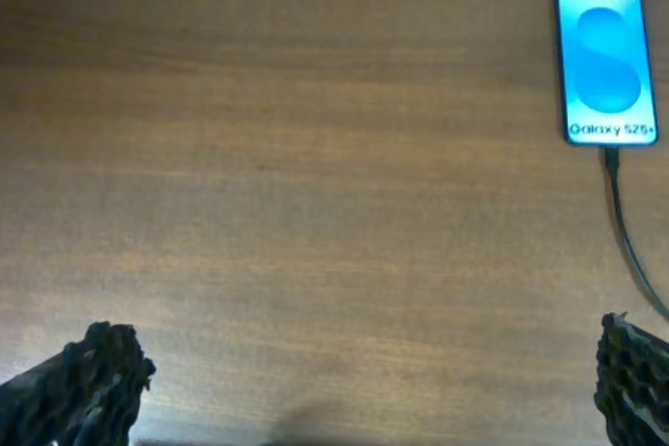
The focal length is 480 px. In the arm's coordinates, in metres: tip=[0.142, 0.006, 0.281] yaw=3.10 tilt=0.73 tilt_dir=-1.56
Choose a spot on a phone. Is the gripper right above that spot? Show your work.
Phone: pixel (608, 106)
Going straight down, the gripper lands at: (391, 324)
Gap right in the image ≈ 0.185 m
Gap up in the image ≈ 0.179 m
Image right, in the arm's axes = (cos(yaw), sin(yaw)) = (cos(3.10), sin(3.10)) = (-0.999, 0.042)
Image up, in the arm's axes = (-sin(yaw), cos(yaw)) = (-0.042, -0.999)
Move = gap right × image right + gap up × image up = 0.185 × (-0.999, 0.042) + 0.179 × (-0.042, -0.999) = (-0.192, -0.171) m
Goal = tip + move = (0.142, 0.006) + (-0.192, -0.171) = (-0.050, -0.165) m
Length of the move = √((-0.192)² + (-0.171)²) = 0.257 m
Lined up (within 0.02 m)? 0.257 ≥ 0.02, so no
